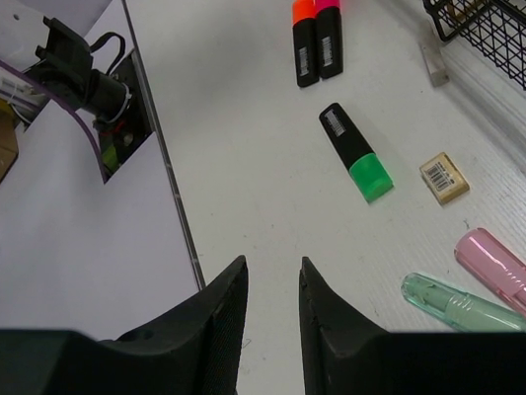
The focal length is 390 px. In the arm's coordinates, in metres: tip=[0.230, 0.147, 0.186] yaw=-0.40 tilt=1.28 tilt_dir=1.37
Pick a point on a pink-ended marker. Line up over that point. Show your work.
Pink-ended marker: pixel (479, 252)
Going straight down, the gripper lands at: (408, 311)
Error right in the image: about 0.055 m
Error up in the image: about 0.034 m
Image right, in the arm's axes = (cos(yaw), sin(yaw)) = (cos(-0.40), sin(-0.40)) = (0.921, -0.389)
Image up, in the arm's axes = (-sin(yaw), cos(yaw)) = (0.389, 0.921)
Move = error right * image right + error up * image up = 0.055 * (0.921, -0.389) + 0.034 * (0.389, 0.921) = (0.064, 0.010) m
New position = tip + move = (0.230, 0.147) + (0.064, 0.010) = (0.294, 0.157) m
Distance to move = sqrt(0.064^2 + 0.010^2) = 0.065 m
Lined up already (within 0.02 m)? 0.065 >= 0.02, so no
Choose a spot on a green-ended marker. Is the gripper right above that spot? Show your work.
Green-ended marker: pixel (360, 160)
Going straight down, the gripper lands at: (408, 311)
Error right in the image: about -0.024 m
Error up in the image: about 0.123 m
Image right, in the arm's axes = (cos(yaw), sin(yaw)) = (cos(-0.40), sin(-0.40)) = (0.921, -0.389)
Image up, in the arm's axes = (-sin(yaw), cos(yaw)) = (0.389, 0.921)
Move = error right * image right + error up * image up = -0.024 * (0.921, -0.389) + 0.123 * (0.389, 0.921) = (0.026, 0.123) m
New position = tip + move = (0.230, 0.147) + (0.026, 0.123) = (0.256, 0.270) m
Distance to move = sqrt(0.026^2 + 0.123^2) = 0.126 m
Lined up (within 0.02 m)? 0.126 >= 0.02, so no
